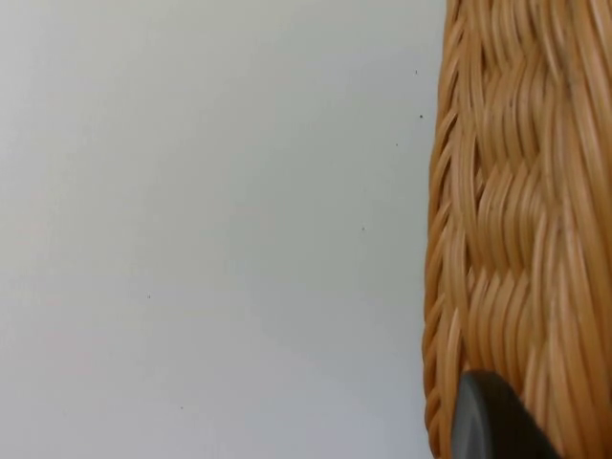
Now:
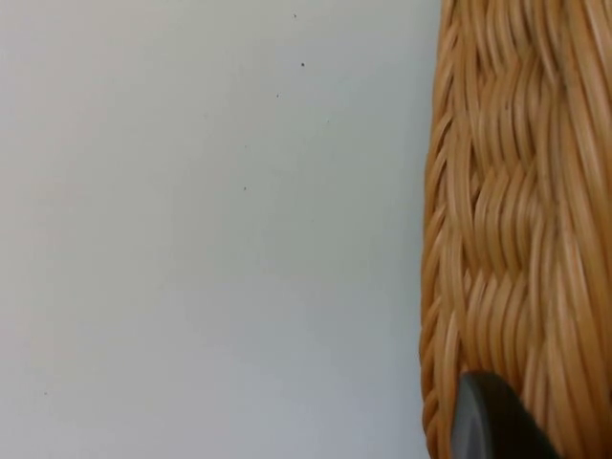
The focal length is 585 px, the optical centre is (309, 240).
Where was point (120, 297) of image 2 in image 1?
[248, 325]
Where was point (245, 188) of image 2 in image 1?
[362, 229]
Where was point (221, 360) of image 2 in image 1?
[334, 390]
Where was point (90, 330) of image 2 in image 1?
[221, 353]
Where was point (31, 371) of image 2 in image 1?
[169, 387]
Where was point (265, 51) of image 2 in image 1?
[386, 103]
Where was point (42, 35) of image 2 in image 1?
[197, 89]
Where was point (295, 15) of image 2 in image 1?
[415, 71]
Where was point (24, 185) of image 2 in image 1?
[175, 220]
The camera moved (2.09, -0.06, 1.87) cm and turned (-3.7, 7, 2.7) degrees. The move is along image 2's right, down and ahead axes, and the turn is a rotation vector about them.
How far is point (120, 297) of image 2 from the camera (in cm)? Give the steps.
In image 1: (248, 325)
Lens distortion: small
Without the rotation = (248, 325) rotated by (3.7, -7, -2.7) degrees = (178, 293)
Shift in x = 178 − 120 = 58 px
Pixels from centre = 178 − 309 = -131 px
Depth = (focal length × move right − pixels from centre × move ahead) / shift = (585 × 2.09 − (-131) × 1.87) / 58 = (1222.65 − (-244.97)) / 58 = 1467.62 / 58 = 25.3 cm
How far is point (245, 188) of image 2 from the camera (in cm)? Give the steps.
In image 1: (362, 229)
Lens distortion: small
Without the rotation = (362, 229) rotated by (3.7, -7, -2.7) degrees = (289, 190)
Shift in x = 289 − 245 = 44 px
Pixels from centre = 289 − 309 = -20 px
Depth = (focal length × move right − pixels from centre × move ahead) / shift = (585 × 2.09 − (-20) × 1.87) / 44 = (1222.65 − (-37.4)) / 44 = 1260.05 / 44 = 28.6 cm
